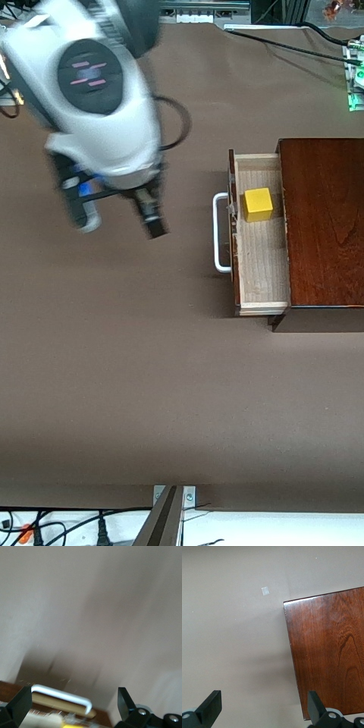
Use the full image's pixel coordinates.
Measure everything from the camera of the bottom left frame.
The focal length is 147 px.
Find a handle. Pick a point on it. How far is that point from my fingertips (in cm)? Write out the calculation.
Where the fingertips would meet: at (76, 690), depth ~ 16.4 cm
Handle: at (64, 695), depth ~ 36.7 cm
Forward = object depth - fingertip depth = 36.7 - 16.4 = 20.3 cm
Right of the fingertips ~ -4.3 cm
Down from the fingertips ~ 8.5 cm
Distance = sqrt(forward**2 + right**2 + down**2) = sqrt(20.3**2 + (-4.3)**2 + 8.5**2) = 22.4 cm
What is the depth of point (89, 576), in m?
0.449
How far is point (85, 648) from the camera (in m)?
0.504
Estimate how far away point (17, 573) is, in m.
0.422
